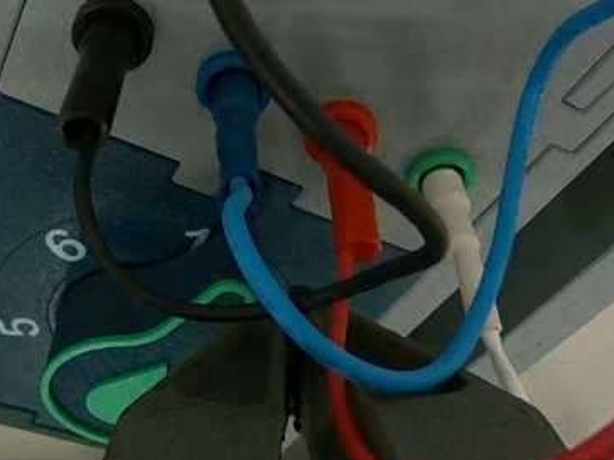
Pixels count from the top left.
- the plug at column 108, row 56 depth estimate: 10.6 centimetres
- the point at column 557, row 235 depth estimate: 17.6 centimetres
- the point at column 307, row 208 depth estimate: 15.0 centimetres
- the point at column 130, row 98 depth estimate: 12.8 centimetres
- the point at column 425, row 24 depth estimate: 12.2 centimetres
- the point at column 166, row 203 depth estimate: 14.6 centimetres
